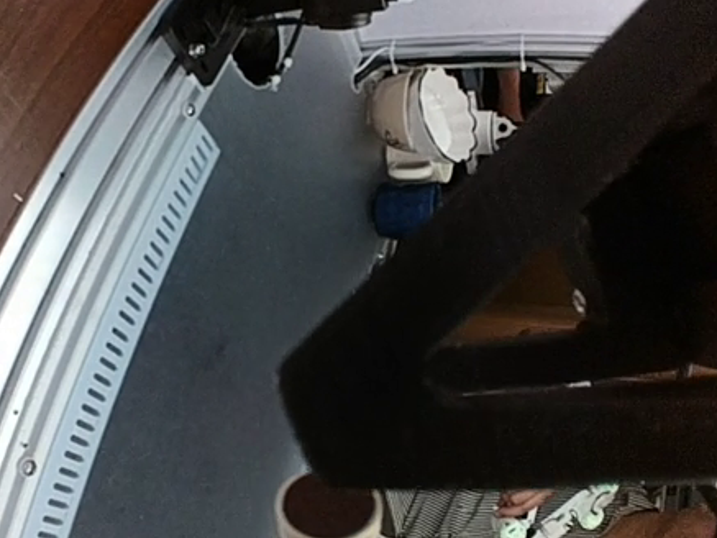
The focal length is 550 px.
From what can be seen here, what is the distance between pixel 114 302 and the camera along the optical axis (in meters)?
0.336

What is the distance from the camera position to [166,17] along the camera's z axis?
356 millimetres

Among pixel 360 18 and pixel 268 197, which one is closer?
pixel 360 18

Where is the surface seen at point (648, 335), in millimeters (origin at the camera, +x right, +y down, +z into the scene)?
(62, 14, 107)

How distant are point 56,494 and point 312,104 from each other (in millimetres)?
457

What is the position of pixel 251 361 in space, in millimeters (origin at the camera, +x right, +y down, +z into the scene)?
(-99, 86, 501)

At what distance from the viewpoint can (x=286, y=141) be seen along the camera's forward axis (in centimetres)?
53.8

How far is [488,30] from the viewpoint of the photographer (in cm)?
63.8

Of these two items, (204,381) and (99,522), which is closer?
(99,522)

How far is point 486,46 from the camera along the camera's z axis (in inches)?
25.62

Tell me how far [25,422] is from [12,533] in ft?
0.229

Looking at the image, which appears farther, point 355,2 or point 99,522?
point 355,2

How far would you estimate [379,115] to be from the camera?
28.20 inches

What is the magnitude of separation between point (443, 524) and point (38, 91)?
879 millimetres

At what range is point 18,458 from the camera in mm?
261

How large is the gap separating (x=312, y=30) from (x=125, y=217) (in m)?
0.342

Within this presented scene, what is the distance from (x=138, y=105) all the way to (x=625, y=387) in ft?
1.205

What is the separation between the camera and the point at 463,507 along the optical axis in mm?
879

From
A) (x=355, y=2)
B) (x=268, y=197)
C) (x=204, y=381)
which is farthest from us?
(x=268, y=197)

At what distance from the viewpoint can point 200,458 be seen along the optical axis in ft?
1.411

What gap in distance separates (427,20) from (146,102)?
1.395ft

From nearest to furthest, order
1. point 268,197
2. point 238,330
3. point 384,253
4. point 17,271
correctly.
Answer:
1. point 17,271
2. point 238,330
3. point 268,197
4. point 384,253

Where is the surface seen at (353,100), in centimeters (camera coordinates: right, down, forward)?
(-0.5, -21.5, 68.8)
